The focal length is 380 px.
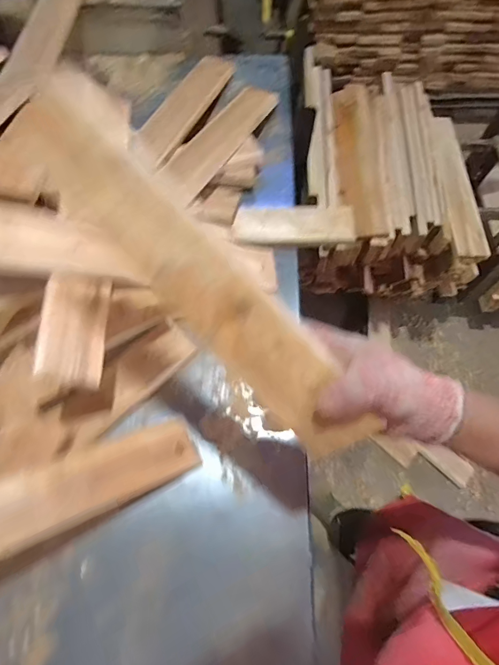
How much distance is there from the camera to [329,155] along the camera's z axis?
0.917 metres

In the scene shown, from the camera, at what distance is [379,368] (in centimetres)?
31.9

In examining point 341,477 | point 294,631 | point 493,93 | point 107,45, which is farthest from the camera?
point 493,93

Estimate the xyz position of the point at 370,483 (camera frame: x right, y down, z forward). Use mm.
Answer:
(404, 504, 1286)

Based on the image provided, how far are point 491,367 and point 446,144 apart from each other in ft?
3.116

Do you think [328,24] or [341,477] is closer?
[341,477]

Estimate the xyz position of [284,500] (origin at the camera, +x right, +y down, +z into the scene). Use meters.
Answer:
(0.051, 0.249, 0.568)

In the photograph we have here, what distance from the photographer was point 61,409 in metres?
0.572

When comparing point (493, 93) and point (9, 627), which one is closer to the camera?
point (9, 627)

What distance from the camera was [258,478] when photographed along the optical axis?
579mm

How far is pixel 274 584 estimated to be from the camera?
52.1cm

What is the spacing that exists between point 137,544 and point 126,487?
8.7 cm

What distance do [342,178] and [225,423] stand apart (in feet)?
2.195

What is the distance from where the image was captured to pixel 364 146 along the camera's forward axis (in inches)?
39.90

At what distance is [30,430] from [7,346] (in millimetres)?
135

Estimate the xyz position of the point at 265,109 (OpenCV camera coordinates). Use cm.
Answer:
(3.6, -49.2, 85.0)

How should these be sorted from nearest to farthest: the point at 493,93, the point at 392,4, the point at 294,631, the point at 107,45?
the point at 294,631 → the point at 107,45 → the point at 392,4 → the point at 493,93

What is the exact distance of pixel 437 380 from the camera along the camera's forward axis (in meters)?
0.340

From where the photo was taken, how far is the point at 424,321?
1.595 metres

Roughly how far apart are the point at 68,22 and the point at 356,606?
1325mm

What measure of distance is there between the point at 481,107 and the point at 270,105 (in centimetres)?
148.7

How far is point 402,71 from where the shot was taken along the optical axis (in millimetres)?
1654
